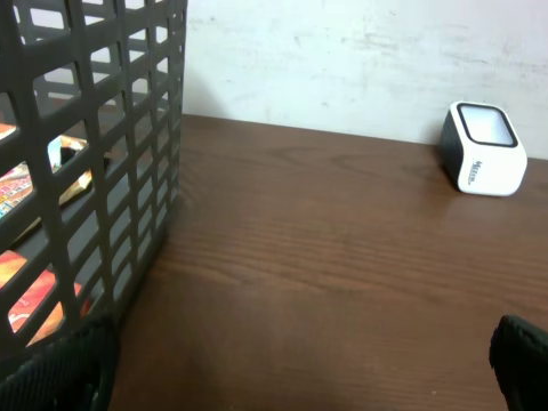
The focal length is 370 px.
**Determine whether the scanner is narrower than 200mm.**
Yes

**please estimate depth for the scanner
Use a full sentence.**
Relative to the camera, the scanner sits at a depth of 462mm.

